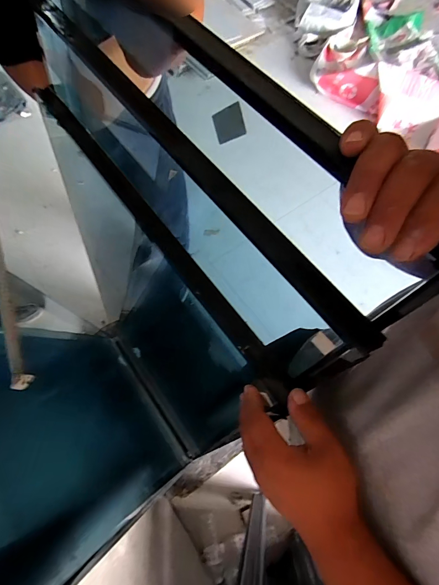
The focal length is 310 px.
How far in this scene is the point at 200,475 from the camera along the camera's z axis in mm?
1266

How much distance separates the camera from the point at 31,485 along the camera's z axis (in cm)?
96.1

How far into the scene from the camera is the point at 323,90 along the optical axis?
2370 mm

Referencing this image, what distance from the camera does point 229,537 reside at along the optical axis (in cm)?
117.9

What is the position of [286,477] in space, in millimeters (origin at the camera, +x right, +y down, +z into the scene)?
(64, 180, 294)

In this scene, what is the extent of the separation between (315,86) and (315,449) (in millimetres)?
2764

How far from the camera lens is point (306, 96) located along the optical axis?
2322 mm

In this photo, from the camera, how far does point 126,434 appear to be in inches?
50.69

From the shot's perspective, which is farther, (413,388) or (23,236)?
(23,236)

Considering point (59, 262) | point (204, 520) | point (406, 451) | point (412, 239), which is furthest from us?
point (59, 262)

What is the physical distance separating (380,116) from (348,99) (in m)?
0.317

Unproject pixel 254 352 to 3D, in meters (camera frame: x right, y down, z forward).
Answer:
(0.040, 0.071, 0.358)

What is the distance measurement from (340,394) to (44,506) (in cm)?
105.6

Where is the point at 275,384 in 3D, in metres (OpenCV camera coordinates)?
(0.062, 0.106, 0.348)

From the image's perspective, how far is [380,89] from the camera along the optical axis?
213.1 centimetres

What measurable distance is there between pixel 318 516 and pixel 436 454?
0.375ft

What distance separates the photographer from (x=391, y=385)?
0.293 m

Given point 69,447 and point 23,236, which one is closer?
point 69,447

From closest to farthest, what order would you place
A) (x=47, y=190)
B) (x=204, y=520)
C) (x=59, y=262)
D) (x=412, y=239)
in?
(x=412, y=239), (x=204, y=520), (x=59, y=262), (x=47, y=190)

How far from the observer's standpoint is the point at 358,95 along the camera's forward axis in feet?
7.607

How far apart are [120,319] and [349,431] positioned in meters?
1.492

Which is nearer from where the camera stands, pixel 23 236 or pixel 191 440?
pixel 191 440

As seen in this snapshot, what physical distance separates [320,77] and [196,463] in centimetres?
269.8
